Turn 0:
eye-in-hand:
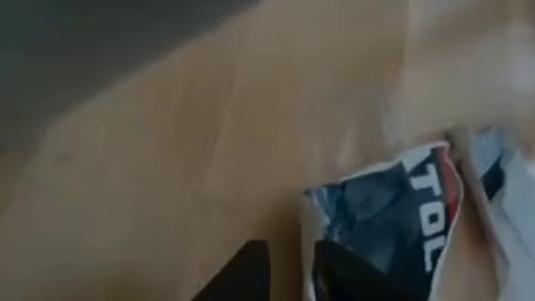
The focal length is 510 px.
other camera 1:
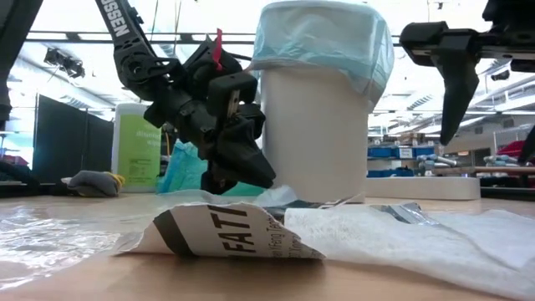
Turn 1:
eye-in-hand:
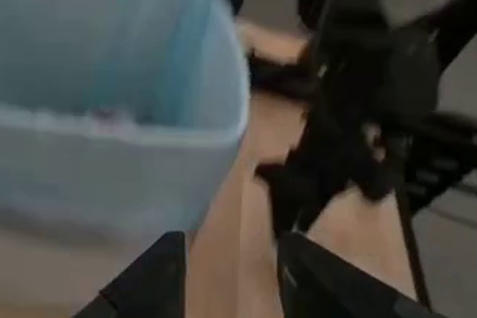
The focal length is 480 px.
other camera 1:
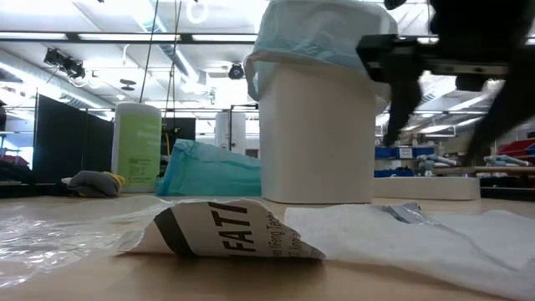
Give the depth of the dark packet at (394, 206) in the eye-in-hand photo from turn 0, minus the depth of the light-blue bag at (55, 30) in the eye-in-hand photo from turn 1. -24 cm
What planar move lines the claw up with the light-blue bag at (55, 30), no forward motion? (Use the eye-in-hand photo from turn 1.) 13 cm left / 3 cm up
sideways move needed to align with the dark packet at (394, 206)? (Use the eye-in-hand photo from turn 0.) 4 cm right
